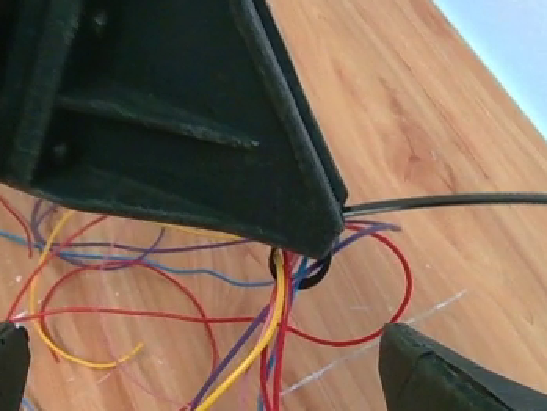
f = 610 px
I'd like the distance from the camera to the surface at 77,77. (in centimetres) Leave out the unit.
12

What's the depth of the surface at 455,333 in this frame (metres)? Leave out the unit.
0.40

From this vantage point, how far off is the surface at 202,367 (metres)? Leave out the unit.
0.32

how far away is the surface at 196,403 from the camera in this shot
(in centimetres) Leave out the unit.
31

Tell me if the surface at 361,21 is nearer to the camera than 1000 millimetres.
Yep

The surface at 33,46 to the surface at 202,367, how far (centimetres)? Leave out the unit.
25

